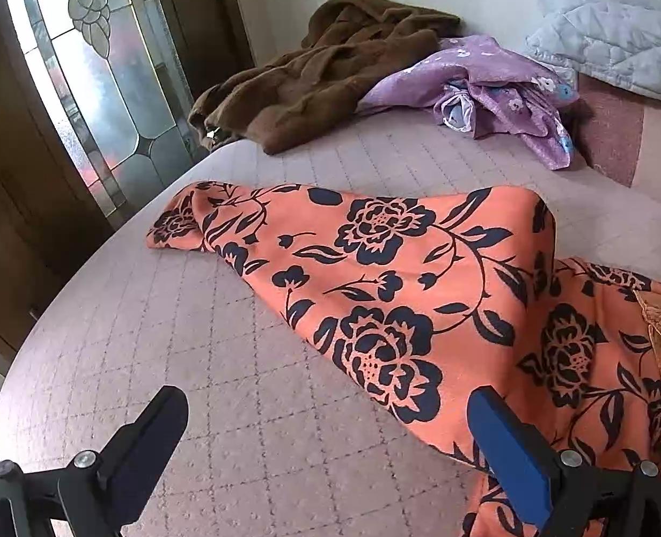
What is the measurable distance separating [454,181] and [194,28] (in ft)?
2.599

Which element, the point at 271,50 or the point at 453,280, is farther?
the point at 271,50

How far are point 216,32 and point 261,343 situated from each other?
2.934 ft

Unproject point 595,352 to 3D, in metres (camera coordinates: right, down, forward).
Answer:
(0.175, 0.051, 0.159)

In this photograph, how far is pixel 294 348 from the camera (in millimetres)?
214

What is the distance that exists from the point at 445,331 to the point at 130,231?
0.389 metres

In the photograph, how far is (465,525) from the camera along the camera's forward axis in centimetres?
11.6

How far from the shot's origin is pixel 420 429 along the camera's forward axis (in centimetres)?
14.6

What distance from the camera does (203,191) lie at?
337 millimetres

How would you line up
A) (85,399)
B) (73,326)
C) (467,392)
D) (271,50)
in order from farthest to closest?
(271,50), (73,326), (85,399), (467,392)

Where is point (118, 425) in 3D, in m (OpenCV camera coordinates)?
(-0.153, 0.110, 0.181)

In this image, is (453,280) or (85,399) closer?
(453,280)

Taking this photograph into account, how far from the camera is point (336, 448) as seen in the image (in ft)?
0.532

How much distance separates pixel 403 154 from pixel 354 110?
0.119m

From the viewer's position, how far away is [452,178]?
0.331 meters

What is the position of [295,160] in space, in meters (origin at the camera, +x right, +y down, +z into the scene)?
(-0.044, -0.138, 0.405)

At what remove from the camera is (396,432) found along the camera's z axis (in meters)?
0.165

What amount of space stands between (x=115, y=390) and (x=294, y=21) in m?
0.996

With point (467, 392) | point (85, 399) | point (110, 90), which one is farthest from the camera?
point (110, 90)

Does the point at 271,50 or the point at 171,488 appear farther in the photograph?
the point at 271,50

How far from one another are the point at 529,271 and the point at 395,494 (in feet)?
0.460

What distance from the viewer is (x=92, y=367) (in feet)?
0.724

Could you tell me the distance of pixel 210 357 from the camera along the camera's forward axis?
0.217 meters
